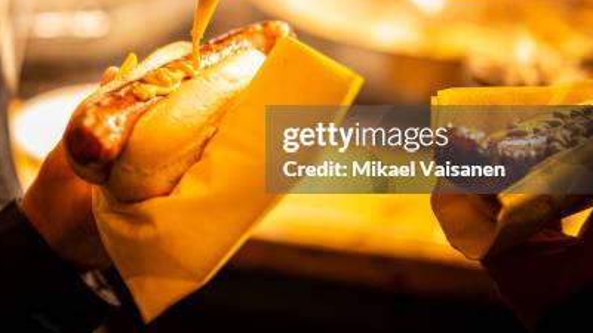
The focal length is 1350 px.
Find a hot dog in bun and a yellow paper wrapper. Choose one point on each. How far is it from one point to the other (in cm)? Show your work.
Hot dog in bun: at (165, 111), depth ≈ 78.8 cm
Yellow paper wrapper: at (215, 187), depth ≈ 75.6 cm
Offset in the image plane ≈ 5.0 cm
Depth offset = 78.8 - 75.6 = 3.2 cm
Straight-line distance = √(offset in the image plane² + depth offset²) = √(5.0² + 3.2²) = 5.9 cm
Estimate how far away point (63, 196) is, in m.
0.847
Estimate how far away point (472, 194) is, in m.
0.752
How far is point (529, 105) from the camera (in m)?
0.766
